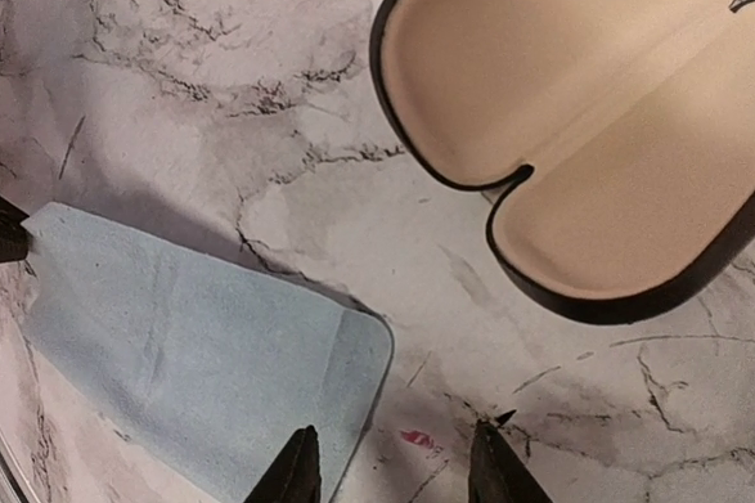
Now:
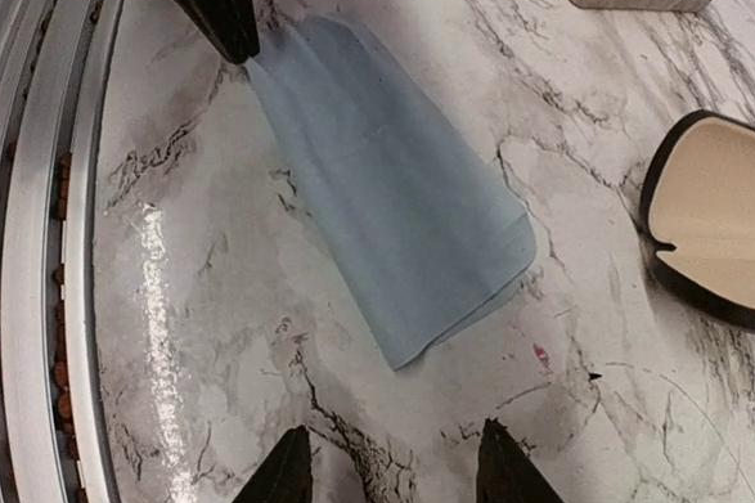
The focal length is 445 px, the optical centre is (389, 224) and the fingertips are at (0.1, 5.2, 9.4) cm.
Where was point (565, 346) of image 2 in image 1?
[442, 410]
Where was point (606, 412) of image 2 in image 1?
[547, 444]
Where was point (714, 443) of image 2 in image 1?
[748, 356]
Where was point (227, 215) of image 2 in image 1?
[101, 468]
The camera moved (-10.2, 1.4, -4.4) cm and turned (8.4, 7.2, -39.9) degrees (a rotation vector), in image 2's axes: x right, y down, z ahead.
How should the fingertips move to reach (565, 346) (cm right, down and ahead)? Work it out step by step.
Match in image 1: (442, 410)
Lens distortion: significant, but it mostly cancels in the depth
With the camera's turn undone = (442, 410) rotated by (-8.4, -7.2, 39.9) degrees = (226, 460)
Shift in x = 226 - 565 = -339 px
Pixels from centre = 226 - 389 = -163 px
Depth = (focal length * move right - pixels from centre * move ahead) / shift = (445 * (-10.2) - (-163) * (-4.4)) / (-339) = (-4539 - 717.2) / (-339) = -5256.2 / (-339) = 15.5 cm
Right of the camera ~ 6.7 cm
Down from the camera ~ 4.6 cm
From the fingertips = (right, down, depth) - fingertips = (6.7, 4.6, 15.5) - (0.1, 5.2, 9.4) = (6.6, -0.6, 6.1) cm
Between the fingers? no
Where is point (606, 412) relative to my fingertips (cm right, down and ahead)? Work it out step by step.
Match in image 1: (547, 444)
Lens distortion: too large to triangulate
Depth ~ 14.0 cm
Right of the camera ~ 8.0 cm
Down from the camera ~ 6.9 cm
From the fingertips = (right, down, depth) - fingertips = (8.0, 6.9, 14.0) - (0.1, 5.2, 9.4) = (7.9, 1.7, 4.6) cm
Between the fingers? no
